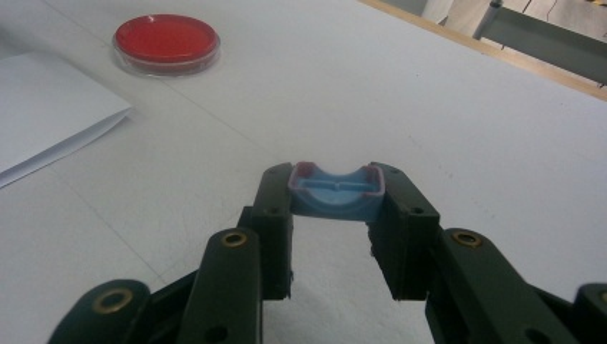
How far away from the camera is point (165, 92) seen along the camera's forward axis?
0.220 meters

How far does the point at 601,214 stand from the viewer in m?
0.205

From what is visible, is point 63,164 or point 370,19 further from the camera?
point 370,19

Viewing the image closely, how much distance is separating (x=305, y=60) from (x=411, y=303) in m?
0.216

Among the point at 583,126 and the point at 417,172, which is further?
the point at 583,126

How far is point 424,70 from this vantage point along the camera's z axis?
0.301 m

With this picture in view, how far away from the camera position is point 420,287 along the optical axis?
0.243 ft

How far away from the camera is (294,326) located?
129 millimetres

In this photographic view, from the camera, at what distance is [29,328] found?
0.376 feet

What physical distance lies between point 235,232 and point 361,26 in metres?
0.340

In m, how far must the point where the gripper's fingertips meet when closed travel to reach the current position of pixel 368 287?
0.062

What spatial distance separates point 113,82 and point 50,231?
0.122m

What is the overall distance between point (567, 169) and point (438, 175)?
0.112 meters

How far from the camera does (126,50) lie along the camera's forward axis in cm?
22.6

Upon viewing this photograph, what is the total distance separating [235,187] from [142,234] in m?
0.051

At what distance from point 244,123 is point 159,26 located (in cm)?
12.5

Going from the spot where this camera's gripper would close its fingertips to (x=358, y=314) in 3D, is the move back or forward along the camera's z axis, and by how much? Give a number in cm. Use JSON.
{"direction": "forward", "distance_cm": 2.4}

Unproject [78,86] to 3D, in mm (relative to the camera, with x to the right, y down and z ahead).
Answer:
(-144, -54, 198)

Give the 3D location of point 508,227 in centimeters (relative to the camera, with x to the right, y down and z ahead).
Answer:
(12.3, 3.3, 18.4)

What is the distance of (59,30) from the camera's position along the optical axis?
25.5 cm

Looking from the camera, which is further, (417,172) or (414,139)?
(414,139)

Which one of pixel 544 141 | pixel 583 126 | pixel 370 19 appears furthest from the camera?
pixel 370 19

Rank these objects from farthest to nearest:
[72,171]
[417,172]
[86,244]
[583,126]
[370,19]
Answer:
[370,19] → [583,126] → [417,172] → [72,171] → [86,244]

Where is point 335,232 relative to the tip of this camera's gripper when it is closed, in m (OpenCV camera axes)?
(0.008, 0.025, 0.050)

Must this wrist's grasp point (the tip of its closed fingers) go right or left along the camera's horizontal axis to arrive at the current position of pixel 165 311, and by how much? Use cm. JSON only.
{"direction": "left", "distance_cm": 3.7}

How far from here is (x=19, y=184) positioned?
15.4 centimetres

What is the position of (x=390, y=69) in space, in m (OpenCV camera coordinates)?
(0.082, -0.096, 0.292)
